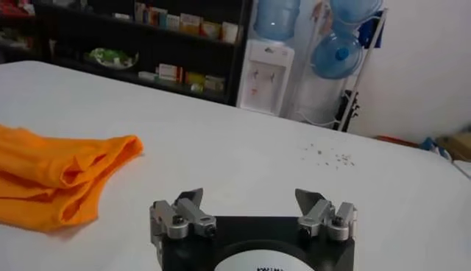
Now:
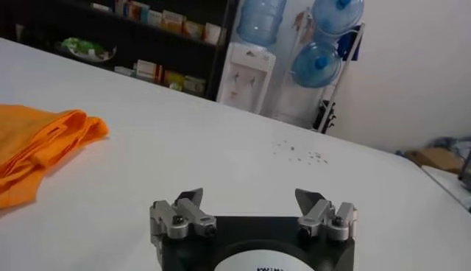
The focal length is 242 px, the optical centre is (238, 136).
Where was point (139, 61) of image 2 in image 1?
[161, 65]
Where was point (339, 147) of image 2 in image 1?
[363, 146]
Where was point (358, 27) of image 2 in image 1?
[380, 13]
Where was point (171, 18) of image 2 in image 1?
[189, 20]
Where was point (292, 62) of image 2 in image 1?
[311, 55]
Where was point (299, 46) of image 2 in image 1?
[318, 38]
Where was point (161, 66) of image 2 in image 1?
[182, 68]
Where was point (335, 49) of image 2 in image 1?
[356, 38]
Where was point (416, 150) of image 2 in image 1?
[449, 135]
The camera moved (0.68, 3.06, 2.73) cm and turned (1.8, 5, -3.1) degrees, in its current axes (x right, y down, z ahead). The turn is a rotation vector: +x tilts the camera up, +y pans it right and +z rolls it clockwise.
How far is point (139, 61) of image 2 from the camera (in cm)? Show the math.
In image 1: (161, 65)
Lens distortion: small
With the camera's turn undone = (161, 65) rotated by (-1.8, -5, 3.1) degrees = (142, 66)
Shift in y = 66 - 61 = 5 px, too small to triangulate
Depth: about 180.3 cm
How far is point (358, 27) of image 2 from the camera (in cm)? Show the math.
In image 1: (380, 13)
Lens distortion: small
With the camera's turn undone = (380, 13) rotated by (-1.8, -5, 3.1) degrees = (357, 35)
Shift in y = 35 - 27 = 8 px, too small to triangulate
Depth: about 139.0 cm
